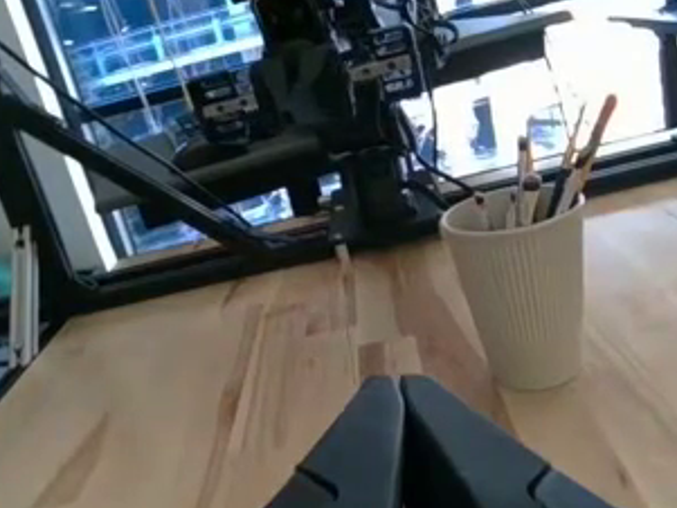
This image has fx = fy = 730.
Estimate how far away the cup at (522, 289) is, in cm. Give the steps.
Physical size: about 6.9 cm
Edges: (464, 289), (583, 289)
Apparent size = 583 - 464 = 119 px
Depth = focal length * physical size / apparent size = 730 * 6.9 / 119 = 42.3 cm
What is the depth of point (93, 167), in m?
0.734
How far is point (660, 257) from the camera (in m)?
0.571
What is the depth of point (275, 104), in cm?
55.9
